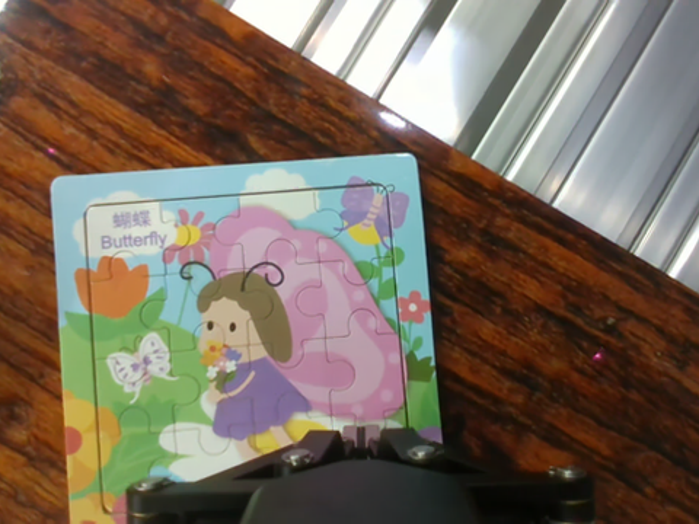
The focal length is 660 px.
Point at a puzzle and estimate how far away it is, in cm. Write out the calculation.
Pixel: (243, 288)
Endpoints: (61, 350), (430, 325)
Apparent span = √((430 − 61)² + (350 − 325)²) = 370 px
Physical span ≈ 14.8 cm
Distance = focal length × physical span / apparent span = 660 × 14.8 / 370 = 26.4 cm
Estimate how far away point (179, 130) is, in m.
0.274
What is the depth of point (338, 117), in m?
0.278
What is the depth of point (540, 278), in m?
0.277
